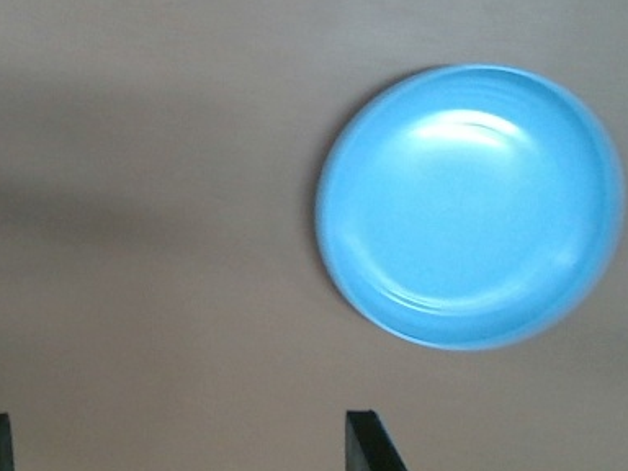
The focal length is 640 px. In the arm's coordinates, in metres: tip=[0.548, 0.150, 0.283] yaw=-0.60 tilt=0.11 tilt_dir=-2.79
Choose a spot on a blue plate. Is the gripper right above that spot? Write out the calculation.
Blue plate: pixel (470, 200)
Where the gripper would land: (227, 196)
Error right in the picture ~ 0.169 m
Error up in the picture ~ -0.002 m
Picture right, in the arm's axes = (cos(yaw), sin(yaw)) = (cos(-0.60), sin(-0.60)) = (0.825, -0.565)
Picture up, in the arm's axes = (-sin(yaw), cos(yaw)) = (0.565, 0.825)
Move = error right * picture right + error up * picture up = 0.169 * (0.825, -0.565) + (-0.002) * (0.565, 0.825) = (0.138, -0.097) m
New position = tip + move = (0.548, 0.150) + (0.138, -0.097) = (0.686, 0.053) m
Length of the move = sqrt(0.138**2 + (-0.097)**2) = 0.169 m
Lined up (within 0.02 m)? 0.169 >= 0.02, so no
